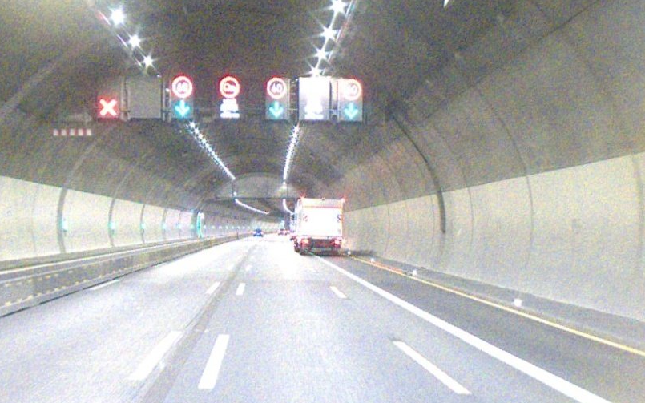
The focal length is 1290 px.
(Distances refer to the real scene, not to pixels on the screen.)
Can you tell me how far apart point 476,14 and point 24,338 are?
14.8 metres

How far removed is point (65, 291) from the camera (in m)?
27.2

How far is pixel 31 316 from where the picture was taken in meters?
21.5

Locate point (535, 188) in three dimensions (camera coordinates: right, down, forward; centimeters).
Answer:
(560, -32, 3416)

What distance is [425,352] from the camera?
17450mm

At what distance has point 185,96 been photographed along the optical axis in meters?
46.8

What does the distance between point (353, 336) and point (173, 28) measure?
25.8 metres

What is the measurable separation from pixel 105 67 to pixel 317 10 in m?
10.7

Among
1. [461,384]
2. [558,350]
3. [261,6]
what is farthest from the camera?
[261,6]

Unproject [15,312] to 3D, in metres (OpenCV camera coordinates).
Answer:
(-5.19, 1.80, 21.77)

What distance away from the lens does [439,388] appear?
43.0ft

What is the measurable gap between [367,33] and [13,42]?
1052 centimetres

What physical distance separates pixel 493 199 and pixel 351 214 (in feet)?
126

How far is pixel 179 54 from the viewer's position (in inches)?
1958

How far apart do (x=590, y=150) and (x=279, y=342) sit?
12047 mm

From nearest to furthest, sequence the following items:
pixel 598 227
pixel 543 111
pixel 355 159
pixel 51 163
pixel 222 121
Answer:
pixel 598 227, pixel 543 111, pixel 222 121, pixel 51 163, pixel 355 159

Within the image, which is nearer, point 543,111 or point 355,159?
point 543,111

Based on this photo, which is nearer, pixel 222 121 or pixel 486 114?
pixel 486 114

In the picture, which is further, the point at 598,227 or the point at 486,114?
the point at 486,114

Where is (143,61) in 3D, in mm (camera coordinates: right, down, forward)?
(-6639, -4963, 48122)

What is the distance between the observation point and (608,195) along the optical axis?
89.2 ft

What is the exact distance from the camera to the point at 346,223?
78.8 metres

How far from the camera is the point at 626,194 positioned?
2591 cm
